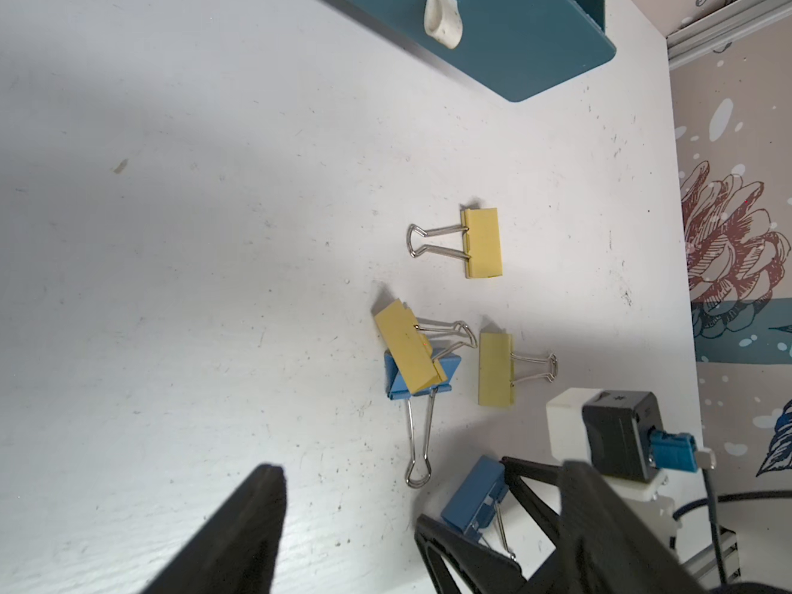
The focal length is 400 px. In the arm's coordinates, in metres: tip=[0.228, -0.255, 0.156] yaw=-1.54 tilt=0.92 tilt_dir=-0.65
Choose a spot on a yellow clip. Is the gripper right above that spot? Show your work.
Yellow clip: at (497, 345)
Going straight down, the gripper lands at: (242, 401)
Offset right in the image ≈ 0.179 m
Offset up in the image ≈ 0.024 m
Image right, in the arm's axes = (cos(yaw), sin(yaw)) = (cos(-1.54), sin(-1.54)) = (0.031, -1.000)
Image up, in the arm's axes = (-sin(yaw), cos(yaw)) = (1.000, 0.031)
Move = offset right × image right + offset up × image up = 0.179 × (0.031, -1.000) + 0.024 × (1.000, 0.031) = (0.030, -0.178) m
Goal = tip + move = (0.228, -0.255) + (0.030, -0.178) = (0.258, -0.433) m
Distance to move = √(0.030² + (-0.178)²) = 0.181 m
Lined up (within 0.02 m)? 0.181 ≥ 0.02, so no
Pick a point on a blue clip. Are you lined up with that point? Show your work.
Blue clip: at (397, 388)
Going straight down, the gripper lands at: (242, 401)
Offset right in the image ≈ 0.089 m
Offset up in the image ≈ 0.000 m
Image right, in the arm's axes = (cos(yaw), sin(yaw)) = (cos(-1.54), sin(-1.54)) = (0.031, -1.000)
Image up, in the arm's axes = (-sin(yaw), cos(yaw)) = (1.000, 0.031)
Move = offset right × image right + offset up × image up = 0.089 × (0.031, -1.000) + 0.000 × (1.000, 0.031) = (0.003, -0.089) m
Goal = tip + move = (0.228, -0.255) + (0.003, -0.089) = (0.231, -0.344) m
Distance to move = √(0.003² + (-0.089)²) = 0.089 m
Lined up (within 0.02 m)? 0.089 ≥ 0.02, so no
